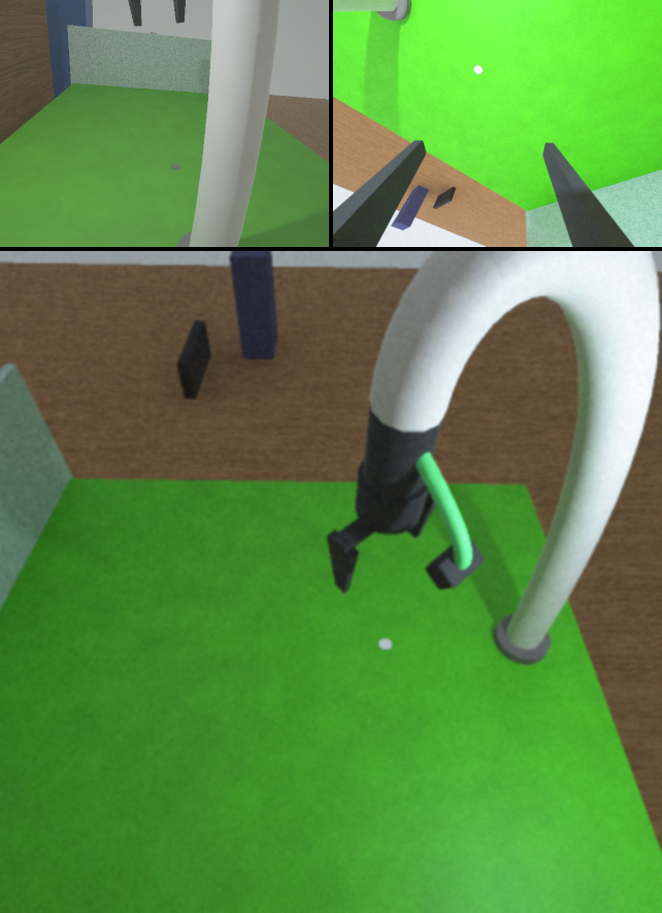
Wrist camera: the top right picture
Do you think point (543, 227) or point (368, 33) is closer to the camera?
=> Point (368, 33).
Identify whichever of point (388, 118) and the coin seen at (478, 69) lies farther from the camera.
=> Point (388, 118).
Depth to point (605, 95), please.
=> Approx. 0.383 m.
What's the distance between the coin seen at (478, 69) and point (393, 42)?
=> Approx. 0.220 m.
Which would the camera see as farther away: point (375, 151) or point (513, 84)?
=> Point (375, 151).
Report the depth value at point (393, 42).
=> Approx. 0.369 m.
Say how far point (368, 33) is from point (388, 118).
=> Approx. 0.272 m.
